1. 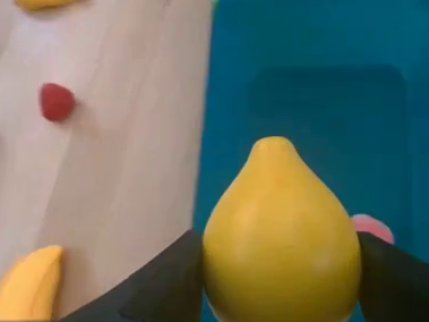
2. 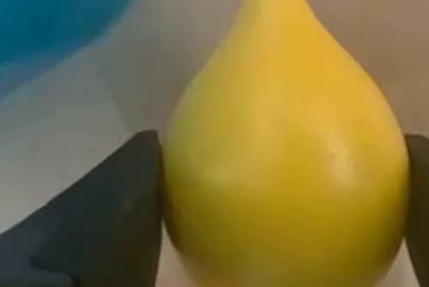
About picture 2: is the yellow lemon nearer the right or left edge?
right
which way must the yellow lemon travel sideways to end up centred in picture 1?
left
